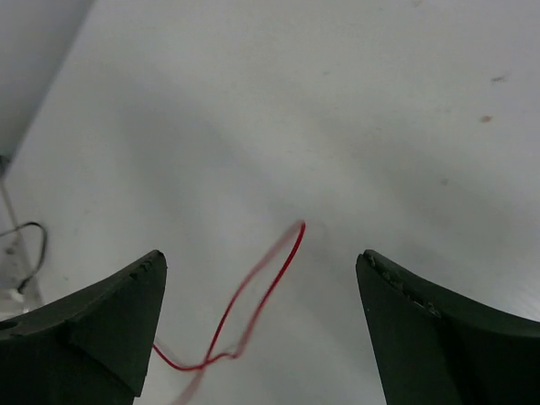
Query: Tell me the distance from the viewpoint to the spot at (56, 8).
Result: 60.1 cm
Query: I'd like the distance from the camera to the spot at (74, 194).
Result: 49.0 cm
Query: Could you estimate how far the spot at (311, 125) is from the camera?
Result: 30.4 cm
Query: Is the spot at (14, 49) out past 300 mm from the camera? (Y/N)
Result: Y
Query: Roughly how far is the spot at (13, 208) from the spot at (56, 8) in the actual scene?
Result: 34.5 cm
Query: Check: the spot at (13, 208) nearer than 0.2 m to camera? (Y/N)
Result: N
